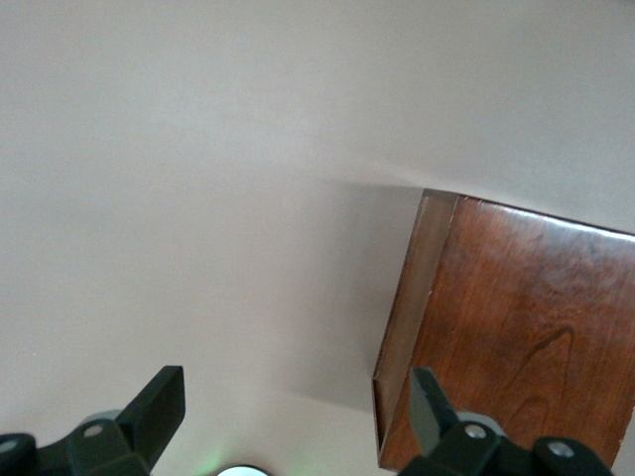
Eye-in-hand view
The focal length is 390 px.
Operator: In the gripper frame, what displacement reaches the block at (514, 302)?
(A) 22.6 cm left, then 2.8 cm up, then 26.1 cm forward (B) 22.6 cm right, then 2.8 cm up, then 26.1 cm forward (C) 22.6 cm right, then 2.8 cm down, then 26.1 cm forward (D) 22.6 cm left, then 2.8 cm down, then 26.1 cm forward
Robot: (C)
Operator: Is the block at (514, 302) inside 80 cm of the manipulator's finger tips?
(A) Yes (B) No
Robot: (A)
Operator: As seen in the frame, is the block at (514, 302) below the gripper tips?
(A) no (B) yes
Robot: (A)
